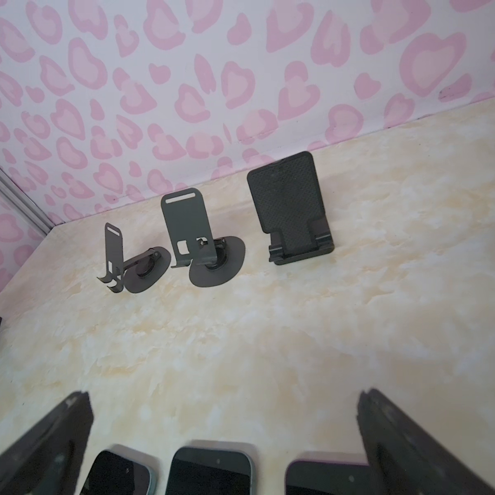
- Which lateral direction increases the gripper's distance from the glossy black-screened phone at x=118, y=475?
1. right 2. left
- 1
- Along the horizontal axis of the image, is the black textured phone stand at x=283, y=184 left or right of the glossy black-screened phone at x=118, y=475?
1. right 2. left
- 1
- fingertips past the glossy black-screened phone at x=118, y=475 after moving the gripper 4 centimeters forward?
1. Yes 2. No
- 2
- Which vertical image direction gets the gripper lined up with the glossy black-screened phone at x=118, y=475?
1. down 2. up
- 1
